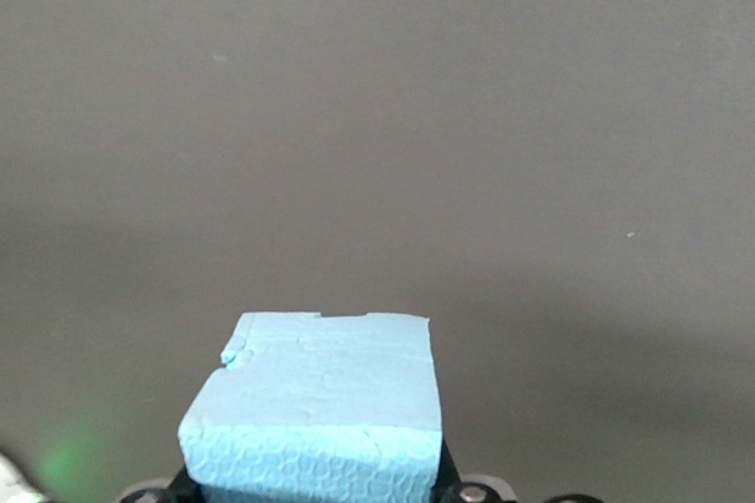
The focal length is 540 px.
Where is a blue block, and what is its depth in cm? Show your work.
Position in the image: (311, 436)
Edges: (184, 454), (438, 454)
Size in pixels = 438 - 184 = 254 px
Actual size ~ 5.5 cm
Depth = focal length * actual size / size in pixels = 540 * 5.5 / 254 = 11.7 cm
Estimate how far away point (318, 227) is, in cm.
51.5
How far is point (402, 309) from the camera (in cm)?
53.9
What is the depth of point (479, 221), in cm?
50.5
